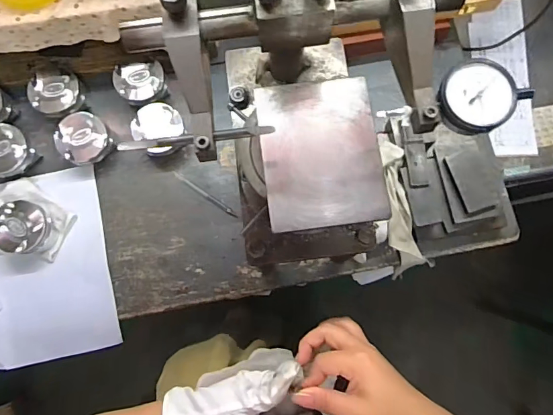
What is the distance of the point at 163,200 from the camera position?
700mm

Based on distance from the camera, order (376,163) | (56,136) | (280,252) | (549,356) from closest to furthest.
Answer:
(376,163), (280,252), (56,136), (549,356)

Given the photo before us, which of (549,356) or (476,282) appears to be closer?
(549,356)

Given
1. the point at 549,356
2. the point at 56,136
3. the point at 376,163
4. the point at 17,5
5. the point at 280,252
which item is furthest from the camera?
the point at 549,356

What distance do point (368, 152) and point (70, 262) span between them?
528mm

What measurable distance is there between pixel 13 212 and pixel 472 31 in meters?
0.851

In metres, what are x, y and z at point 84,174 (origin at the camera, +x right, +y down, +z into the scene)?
(-0.315, -0.053, 0.707)

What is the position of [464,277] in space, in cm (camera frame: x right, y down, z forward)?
(64.5, 24.0, 147.4)

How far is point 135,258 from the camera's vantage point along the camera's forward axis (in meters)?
0.682

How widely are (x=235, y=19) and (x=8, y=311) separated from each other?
0.590 meters

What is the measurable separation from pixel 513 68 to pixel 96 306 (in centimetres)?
83.4

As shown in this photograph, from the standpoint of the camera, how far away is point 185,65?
1.067 feet

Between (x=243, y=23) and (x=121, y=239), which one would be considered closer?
(x=243, y=23)

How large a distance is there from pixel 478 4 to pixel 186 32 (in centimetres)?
56.0

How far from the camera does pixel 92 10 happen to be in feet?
1.942

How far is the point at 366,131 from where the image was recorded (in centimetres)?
37.3

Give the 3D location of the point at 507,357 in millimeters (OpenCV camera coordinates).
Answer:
(743, 484, 1388)

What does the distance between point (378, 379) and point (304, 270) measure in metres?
0.316

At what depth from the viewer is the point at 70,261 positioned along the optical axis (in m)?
0.682

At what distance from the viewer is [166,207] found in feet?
2.292

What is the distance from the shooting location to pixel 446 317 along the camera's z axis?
4.836 feet

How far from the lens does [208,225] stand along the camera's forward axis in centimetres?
69.3

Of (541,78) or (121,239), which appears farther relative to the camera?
(541,78)
